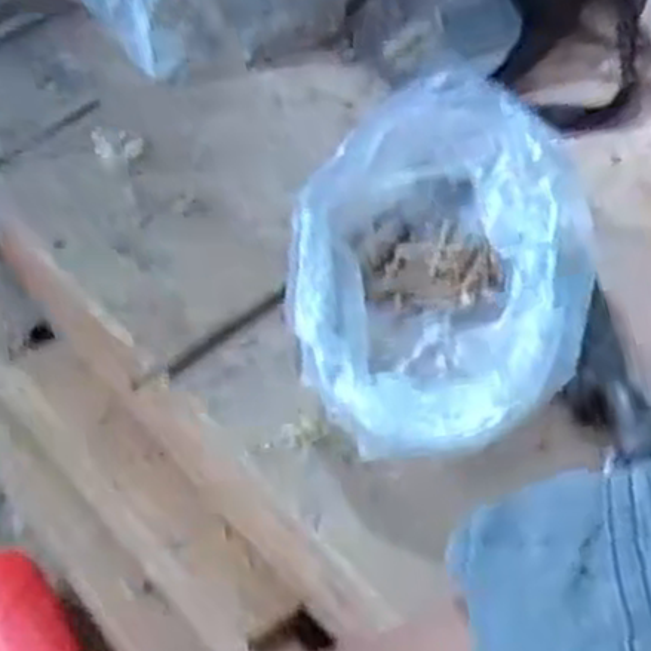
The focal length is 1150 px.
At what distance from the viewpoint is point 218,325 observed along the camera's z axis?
0.530 metres

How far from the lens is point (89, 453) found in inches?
23.21

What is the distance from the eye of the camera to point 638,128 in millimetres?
621

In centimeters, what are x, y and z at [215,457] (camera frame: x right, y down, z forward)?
(-4.7, 5.7, 50.7)

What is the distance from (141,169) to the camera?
610 mm

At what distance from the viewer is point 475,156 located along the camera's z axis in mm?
541

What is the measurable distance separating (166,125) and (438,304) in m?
0.203

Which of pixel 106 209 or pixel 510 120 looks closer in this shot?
pixel 510 120

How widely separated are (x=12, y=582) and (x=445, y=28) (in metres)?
0.415

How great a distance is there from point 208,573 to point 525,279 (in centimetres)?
19.0

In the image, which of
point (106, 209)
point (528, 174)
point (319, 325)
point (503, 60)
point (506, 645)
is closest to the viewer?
point (506, 645)

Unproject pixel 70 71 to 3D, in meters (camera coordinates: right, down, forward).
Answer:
(-0.144, -0.144, 0.664)

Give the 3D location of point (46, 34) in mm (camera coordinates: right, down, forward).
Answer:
(-161, -169, 677)

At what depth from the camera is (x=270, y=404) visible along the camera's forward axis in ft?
1.624

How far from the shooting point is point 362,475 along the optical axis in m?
0.477

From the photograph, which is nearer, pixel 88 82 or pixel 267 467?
pixel 267 467

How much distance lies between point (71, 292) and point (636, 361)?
265 millimetres

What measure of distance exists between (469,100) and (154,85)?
0.206 meters

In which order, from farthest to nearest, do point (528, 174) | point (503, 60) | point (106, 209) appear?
1. point (503, 60)
2. point (106, 209)
3. point (528, 174)

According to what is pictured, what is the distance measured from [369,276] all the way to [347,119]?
0.444ft

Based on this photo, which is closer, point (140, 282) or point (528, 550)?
point (528, 550)

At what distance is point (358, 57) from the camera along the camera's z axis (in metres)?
0.671

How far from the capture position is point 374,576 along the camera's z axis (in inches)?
17.19
